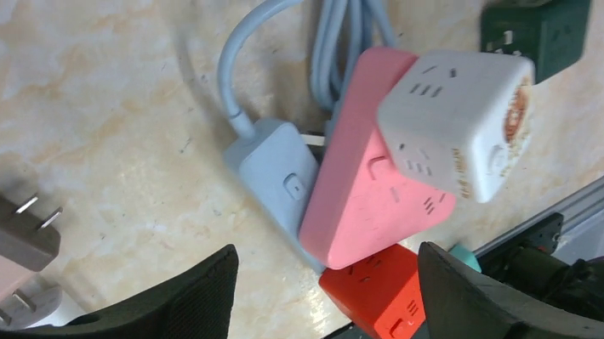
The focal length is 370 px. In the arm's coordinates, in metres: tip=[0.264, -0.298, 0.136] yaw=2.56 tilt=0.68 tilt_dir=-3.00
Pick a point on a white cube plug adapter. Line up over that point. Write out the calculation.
White cube plug adapter: at (455, 108)
Going straight down, the gripper lands at: (257, 185)
Offset right in the image ≈ 0.072 m
Offset up in the image ≈ 0.049 m
Image right, in the arm's axes = (cos(yaw), sin(yaw)) = (cos(2.56), sin(2.56)) = (-0.836, 0.549)
Image up, in the arm's axes = (-sin(yaw), cos(yaw)) = (-0.549, -0.836)
Move = offset right × image right + offset up × image up = 0.072 × (-0.836, 0.549) + 0.049 × (-0.549, -0.836) = (-0.087, -0.001) m
New position = tip + move = (0.264, -0.298) + (-0.087, -0.001) = (0.177, -0.299) m
Distance to move = √((-0.087)² + (-0.001)²) = 0.087 m
Lined up before the move (within 0.02 m)? 0.087 ≥ 0.02, so no
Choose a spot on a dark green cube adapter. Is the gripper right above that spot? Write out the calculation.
Dark green cube adapter: at (535, 29)
Going straight down, the gripper lands at: (257, 185)
Offset right in the image ≈ 0.213 m
Offset up in the image ≈ 0.084 m
Image right, in the arm's axes = (cos(yaw), sin(yaw)) = (cos(2.56), sin(2.56)) = (-0.836, 0.549)
Image up, in the arm's axes = (-sin(yaw), cos(yaw)) = (-0.549, -0.836)
Move = offset right × image right + offset up × image up = 0.213 × (-0.836, 0.549) + 0.084 × (-0.549, -0.836) = (-0.224, 0.047) m
New position = tip + move = (0.264, -0.298) + (-0.224, 0.047) = (0.040, -0.251) m
Distance to move = √((-0.224)² + 0.047²) = 0.229 m
Lined up (within 0.02 m)? 0.229 ≥ 0.02, so no
